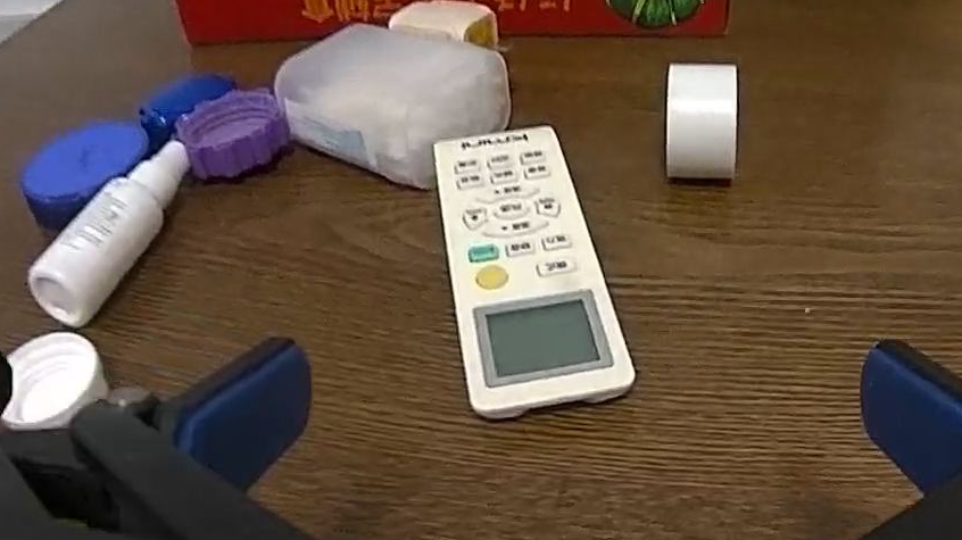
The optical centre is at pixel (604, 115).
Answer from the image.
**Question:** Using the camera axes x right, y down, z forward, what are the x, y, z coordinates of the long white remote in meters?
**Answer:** (-0.017, 0.047, 0.253)

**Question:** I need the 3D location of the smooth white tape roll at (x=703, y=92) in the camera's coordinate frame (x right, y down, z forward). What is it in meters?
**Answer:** (0.041, -0.020, 0.308)

